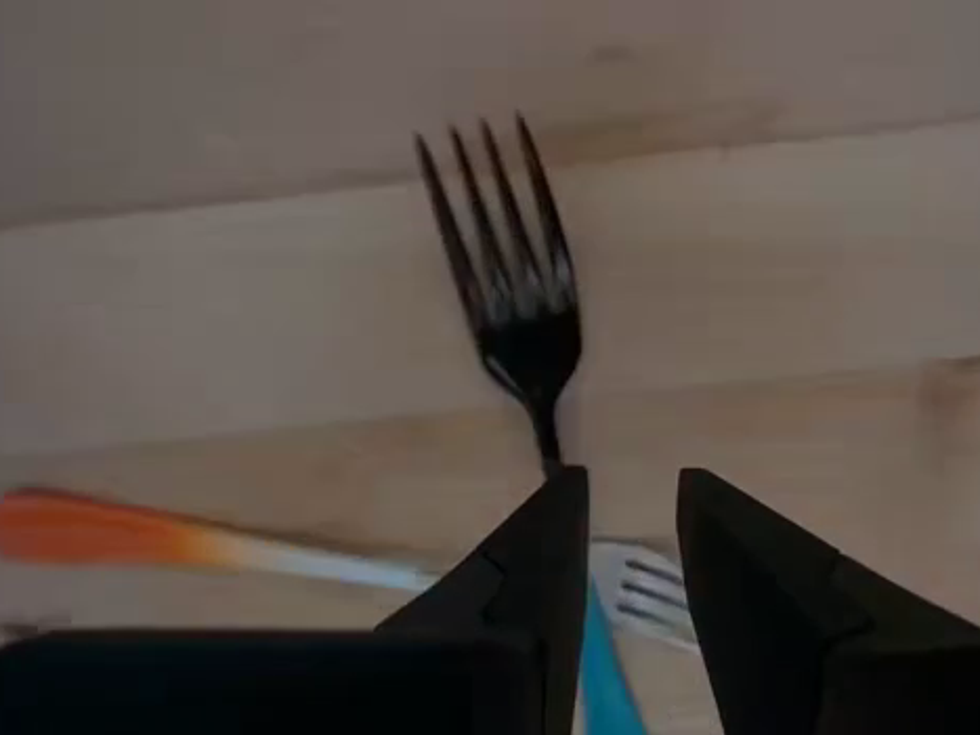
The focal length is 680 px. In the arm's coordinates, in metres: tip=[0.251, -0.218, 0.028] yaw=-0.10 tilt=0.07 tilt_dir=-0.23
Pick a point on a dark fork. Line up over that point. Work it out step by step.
Dark fork: pixel (517, 282)
Where the gripper would land: (613, 405)
Offset right in the picture ≈ -0.020 m
Offset up in the picture ≈ 0.027 m
Picture right, in the arm's axes = (cos(yaw), sin(yaw)) = (cos(-0.10), sin(-0.10)) = (0.995, -0.100)
Picture up, in the arm's axes = (-sin(yaw), cos(yaw)) = (0.100, 0.995)
Move = offset right * picture right + offset up * picture up = -0.020 * (0.995, -0.100) + 0.027 * (0.100, 0.995) = (-0.017, 0.029) m
New position = tip + move = (0.251, -0.218) + (-0.017, 0.029) = (0.234, -0.189) m
Distance to move = sqrt((-0.017)^2 + 0.029^2) = 0.034 m
Lined up already (within 0.02 m)? 0.034 >= 0.02, so no
